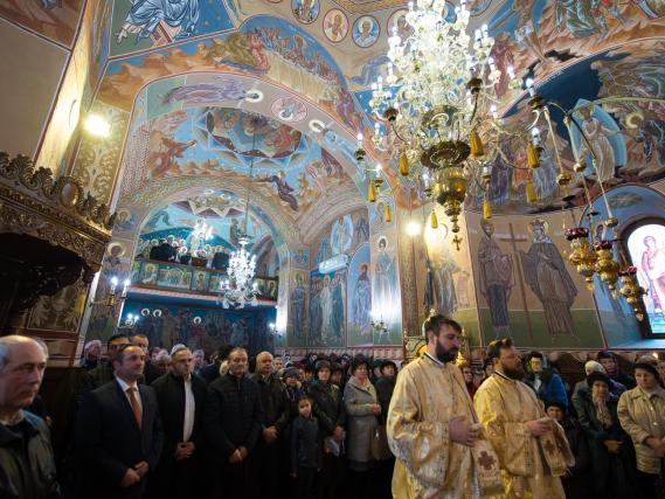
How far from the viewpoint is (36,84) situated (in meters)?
3.46

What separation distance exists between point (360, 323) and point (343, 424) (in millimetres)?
8811

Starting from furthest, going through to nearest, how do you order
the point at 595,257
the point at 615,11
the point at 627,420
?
the point at 615,11
the point at 595,257
the point at 627,420

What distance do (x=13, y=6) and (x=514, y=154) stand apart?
1048 centimetres

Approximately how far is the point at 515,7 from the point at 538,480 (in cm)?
927

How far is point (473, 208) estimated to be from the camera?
9643 millimetres

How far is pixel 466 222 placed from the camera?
943 centimetres

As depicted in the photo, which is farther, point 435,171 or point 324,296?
point 324,296

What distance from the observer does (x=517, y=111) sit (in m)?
8.87

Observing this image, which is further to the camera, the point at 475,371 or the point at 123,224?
the point at 123,224

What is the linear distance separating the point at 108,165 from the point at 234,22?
462 cm

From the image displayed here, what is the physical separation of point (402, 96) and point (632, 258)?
8.18m

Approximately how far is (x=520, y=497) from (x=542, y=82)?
8854 millimetres

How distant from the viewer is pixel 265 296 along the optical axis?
56.5 feet

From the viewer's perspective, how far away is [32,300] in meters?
3.78

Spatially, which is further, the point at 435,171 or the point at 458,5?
the point at 458,5

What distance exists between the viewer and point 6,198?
257cm

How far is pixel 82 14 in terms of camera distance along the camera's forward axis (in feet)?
13.0

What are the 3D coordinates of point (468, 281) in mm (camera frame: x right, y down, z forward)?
(3676, 861, 9141)

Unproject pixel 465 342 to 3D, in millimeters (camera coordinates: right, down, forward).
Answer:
(3392, 2395, 8580)

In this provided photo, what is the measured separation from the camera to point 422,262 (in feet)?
33.8

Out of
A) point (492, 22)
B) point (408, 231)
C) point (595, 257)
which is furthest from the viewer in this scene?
point (408, 231)

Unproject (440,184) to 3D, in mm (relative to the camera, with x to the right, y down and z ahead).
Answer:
(1426, -873, 4458)
